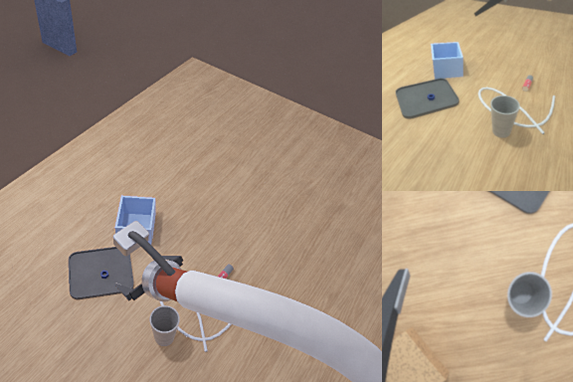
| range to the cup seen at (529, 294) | 16.2 inches. |
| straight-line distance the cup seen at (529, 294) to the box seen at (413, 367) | 10.0 inches. |
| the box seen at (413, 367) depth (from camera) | 15.1 inches. |
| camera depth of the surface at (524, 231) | 16.3 inches. |
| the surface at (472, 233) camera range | 16.5 inches. |
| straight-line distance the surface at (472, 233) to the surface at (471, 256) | 1.8 inches. |
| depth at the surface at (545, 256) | 16.3 inches. |
